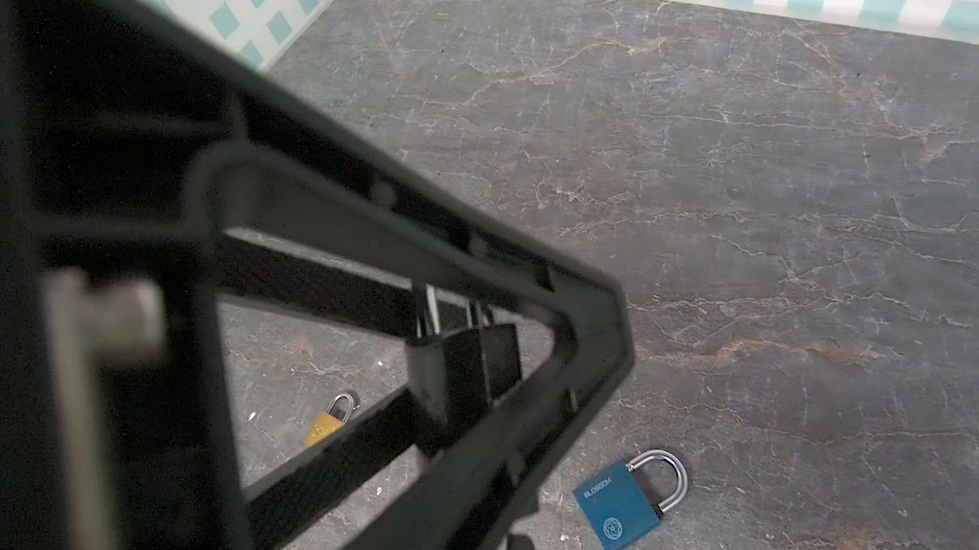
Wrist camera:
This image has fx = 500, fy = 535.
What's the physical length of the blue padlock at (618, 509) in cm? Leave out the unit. 6.3
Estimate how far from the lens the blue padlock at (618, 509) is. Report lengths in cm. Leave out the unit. 27.8
